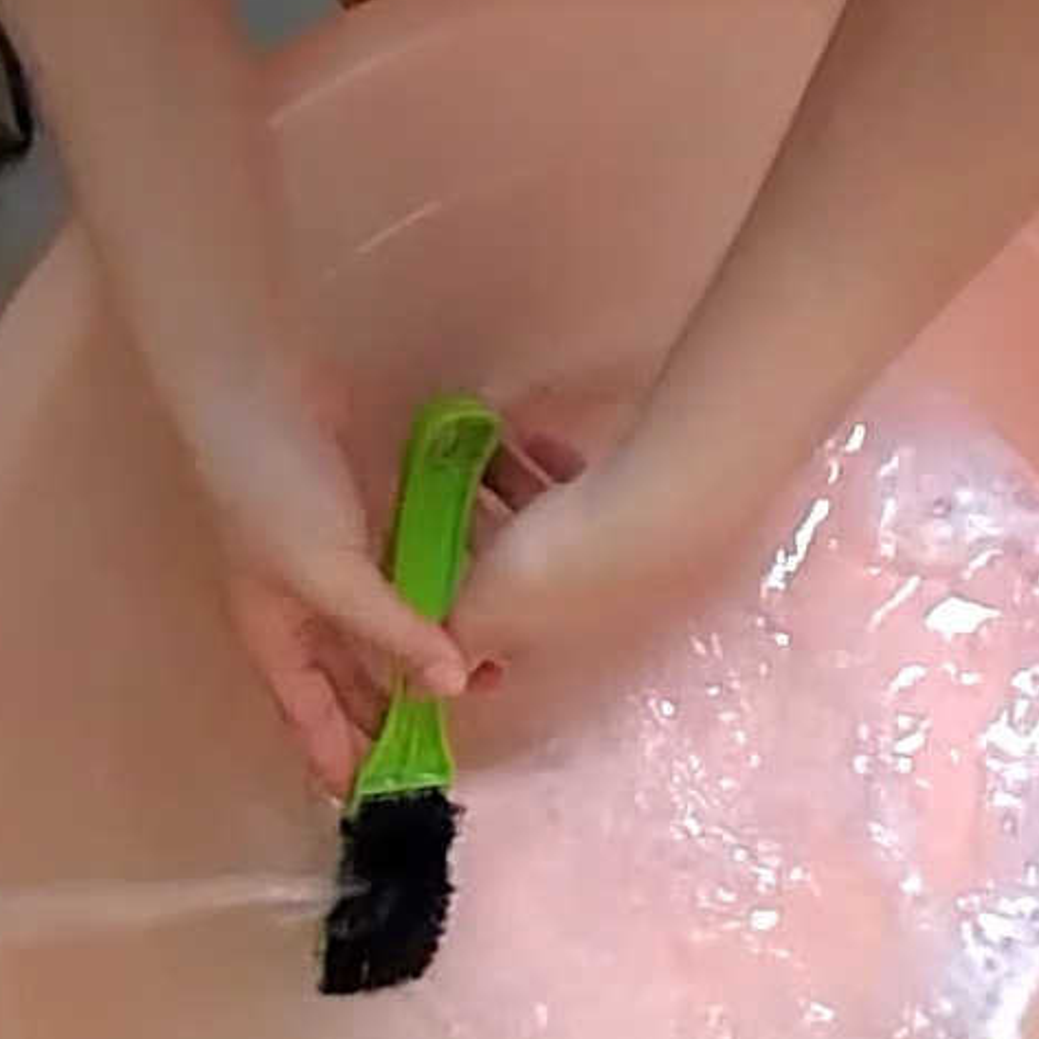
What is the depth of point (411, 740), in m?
0.466
